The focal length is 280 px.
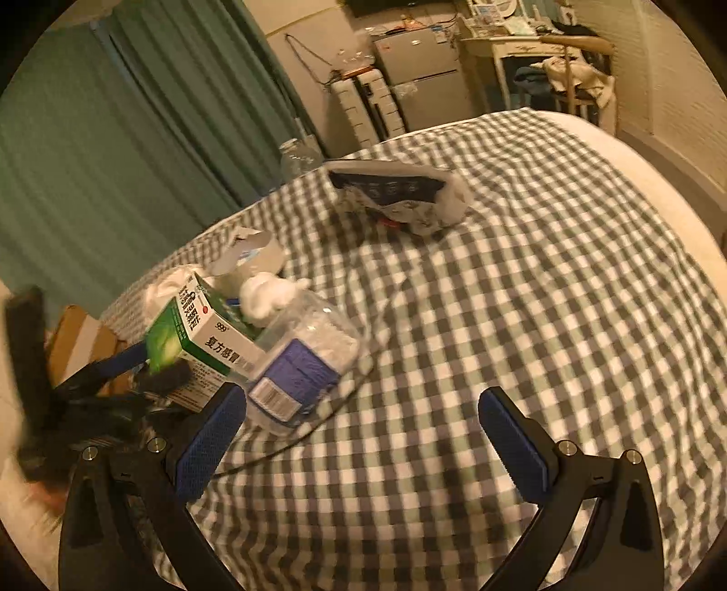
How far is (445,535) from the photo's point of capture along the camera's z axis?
108 mm

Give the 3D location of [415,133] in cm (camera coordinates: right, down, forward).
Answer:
(7.1, -23.2, 32.6)

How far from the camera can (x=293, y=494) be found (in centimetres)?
15.3

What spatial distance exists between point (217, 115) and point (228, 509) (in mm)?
2107

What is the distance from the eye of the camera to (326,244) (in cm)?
27.7

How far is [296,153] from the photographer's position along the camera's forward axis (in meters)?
1.276

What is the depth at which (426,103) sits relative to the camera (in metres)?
1.183

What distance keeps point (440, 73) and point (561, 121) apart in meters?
1.261

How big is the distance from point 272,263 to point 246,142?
1.871 m

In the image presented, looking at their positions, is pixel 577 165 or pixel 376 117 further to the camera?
pixel 376 117

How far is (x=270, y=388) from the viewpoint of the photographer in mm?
156

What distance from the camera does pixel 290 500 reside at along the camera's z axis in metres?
0.151

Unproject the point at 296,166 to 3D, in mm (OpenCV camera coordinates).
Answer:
(-348, -725, 1323)

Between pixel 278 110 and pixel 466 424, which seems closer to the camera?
pixel 466 424

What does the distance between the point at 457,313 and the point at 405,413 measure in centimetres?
7.3

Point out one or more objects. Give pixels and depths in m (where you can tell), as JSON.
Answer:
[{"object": "dark-printed pouch", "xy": [400, 195], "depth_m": 0.210}, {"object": "thin black cable", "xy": [281, 452]}, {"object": "cotton wad", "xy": [267, 291], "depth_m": 0.216}, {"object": "blue label", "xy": [304, 358], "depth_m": 0.164}, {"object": "white tape roll", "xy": [254, 254], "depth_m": 0.257}]

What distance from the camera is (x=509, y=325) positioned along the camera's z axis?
0.531 feet

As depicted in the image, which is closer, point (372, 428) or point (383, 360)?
point (372, 428)
